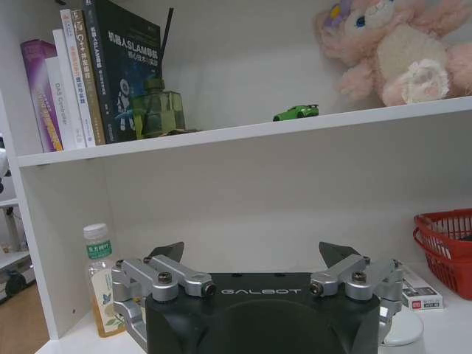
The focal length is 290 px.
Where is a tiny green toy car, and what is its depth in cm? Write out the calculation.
Position in the image: (296, 112)
Edge pixels: (274, 115), (318, 109)
Size in pixels = sqrt((318 - 274)^2 + (115 - 109)^2) = 44 px
Physical size: about 7.6 cm
Distance from the camera = focal length * physical size / size in pixels = 290 * 7.6 / 44 = 50.1 cm
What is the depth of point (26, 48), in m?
0.520
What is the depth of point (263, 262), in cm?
70.9
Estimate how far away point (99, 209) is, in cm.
69.7
